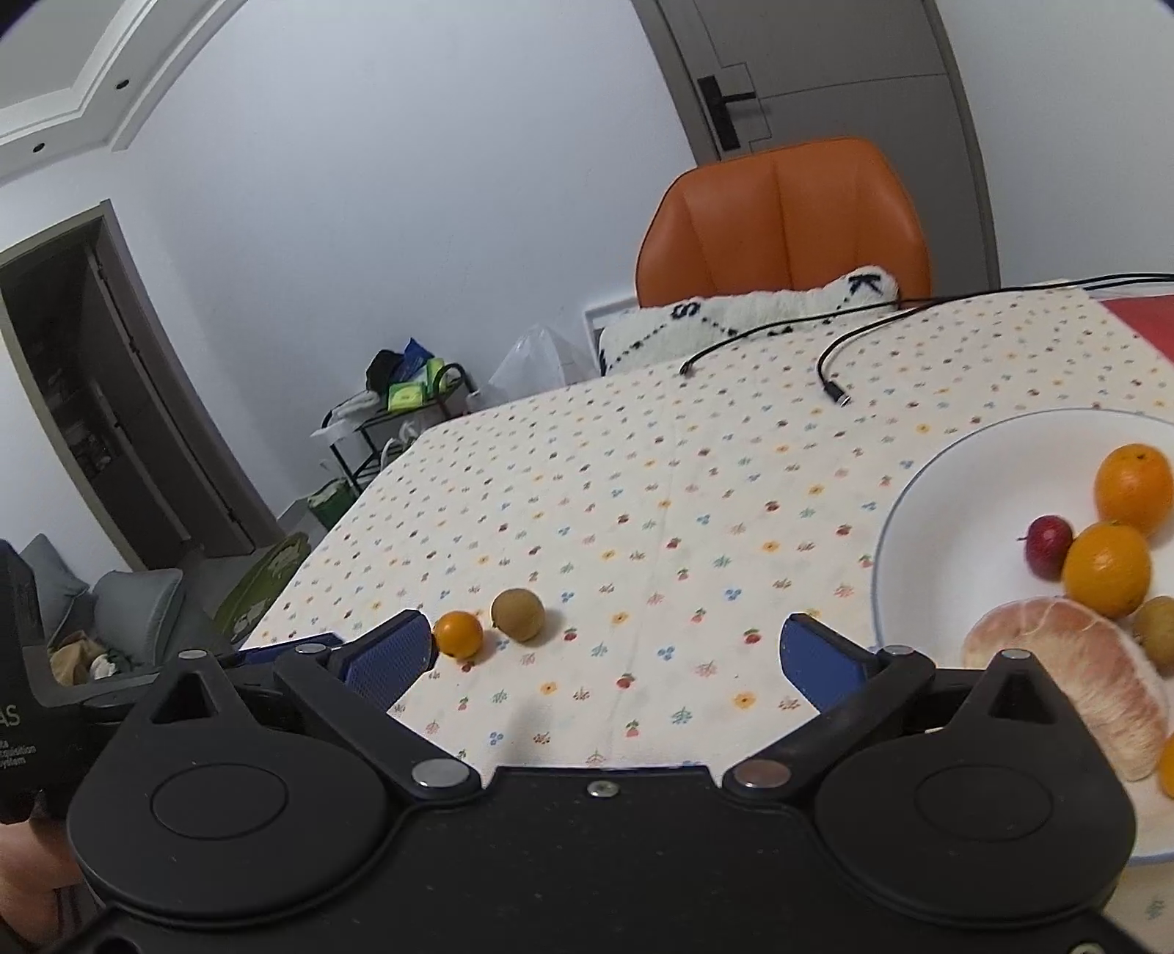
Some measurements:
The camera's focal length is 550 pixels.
- Find the distance between the white plate at pixel (946, 477) and the camera. Tell me briefly.
- Approximately 19.5 cm.
- How far is the white plate at pixel (946, 477) from the kiwi at pixel (517, 616)? Answer in a sentence.
- The distance is about 20.3 cm.
- How far back from the lens is the small red fruit at pixel (1051, 544)? Tell me briefly.
- Depth: 15.6 cm.
- Can I get the width of the kiwi at pixel (517, 616)? Tell me briefly.
- Looks like 2.8 cm.
